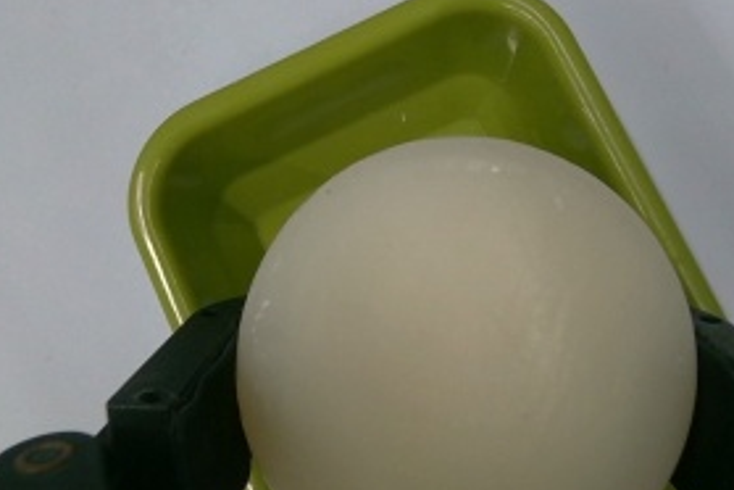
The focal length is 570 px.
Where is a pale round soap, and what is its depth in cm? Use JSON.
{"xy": [466, 367], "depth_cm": 6.7}
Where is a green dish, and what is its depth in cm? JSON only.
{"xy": [461, 64], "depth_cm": 12.2}
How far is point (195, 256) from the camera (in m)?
0.116
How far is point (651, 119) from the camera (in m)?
0.141
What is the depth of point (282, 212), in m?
0.135
